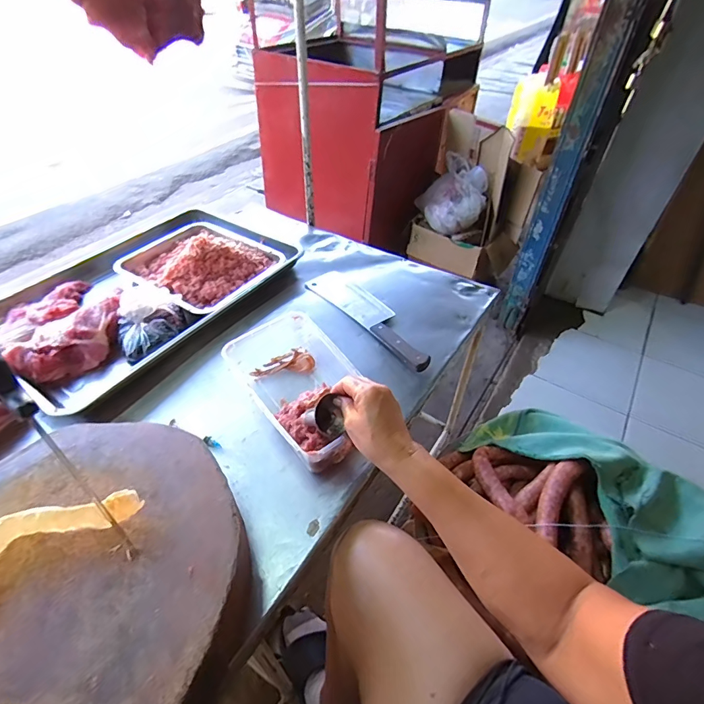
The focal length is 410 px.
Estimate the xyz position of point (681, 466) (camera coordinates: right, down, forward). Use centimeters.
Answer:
(114.1, 39.4, 142.6)

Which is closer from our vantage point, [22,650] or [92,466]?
[22,650]

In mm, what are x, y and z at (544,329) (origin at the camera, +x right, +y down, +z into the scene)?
(824, -97, 1752)

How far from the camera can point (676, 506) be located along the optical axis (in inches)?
24.19

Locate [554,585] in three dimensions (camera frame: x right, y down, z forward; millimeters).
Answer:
(187, 215, 383)

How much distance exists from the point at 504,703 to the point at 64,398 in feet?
2.410

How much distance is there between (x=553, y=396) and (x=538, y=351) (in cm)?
22.9

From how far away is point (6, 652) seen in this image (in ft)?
1.193

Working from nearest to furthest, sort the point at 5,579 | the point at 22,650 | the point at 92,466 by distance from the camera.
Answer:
the point at 22,650 < the point at 5,579 < the point at 92,466

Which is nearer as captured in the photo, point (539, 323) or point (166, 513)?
point (166, 513)

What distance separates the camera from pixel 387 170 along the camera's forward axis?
65.40 inches

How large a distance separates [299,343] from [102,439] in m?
0.336

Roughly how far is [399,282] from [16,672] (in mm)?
807

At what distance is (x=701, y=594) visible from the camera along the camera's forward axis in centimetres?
55.3

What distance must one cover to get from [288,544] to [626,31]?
1420 millimetres

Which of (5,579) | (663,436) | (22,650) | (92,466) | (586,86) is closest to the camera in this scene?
(22,650)

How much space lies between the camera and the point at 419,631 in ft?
1.550

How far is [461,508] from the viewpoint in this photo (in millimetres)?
424

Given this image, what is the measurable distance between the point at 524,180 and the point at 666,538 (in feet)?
4.552

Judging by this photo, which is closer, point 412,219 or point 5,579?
point 5,579

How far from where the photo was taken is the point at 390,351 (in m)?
0.743

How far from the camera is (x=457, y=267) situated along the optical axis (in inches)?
71.77

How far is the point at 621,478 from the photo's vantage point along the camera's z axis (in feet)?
2.042
